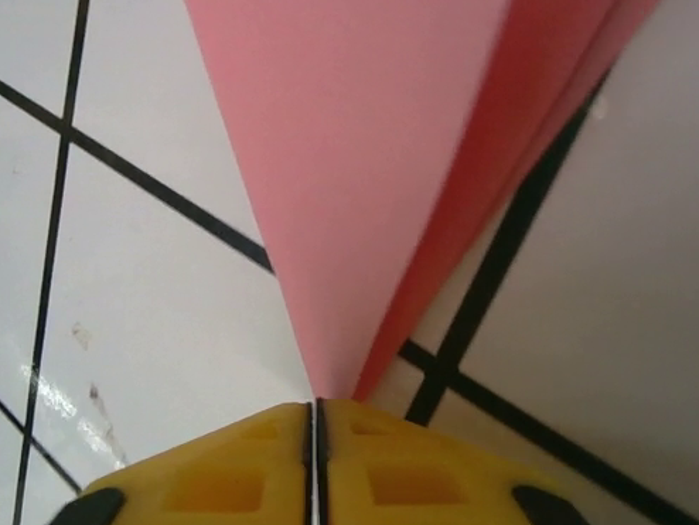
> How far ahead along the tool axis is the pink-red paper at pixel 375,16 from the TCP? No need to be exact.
Close to 2 centimeters.
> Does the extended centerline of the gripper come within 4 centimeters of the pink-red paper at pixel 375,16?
nope
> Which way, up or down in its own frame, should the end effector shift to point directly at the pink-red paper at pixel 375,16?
The gripper should go up.
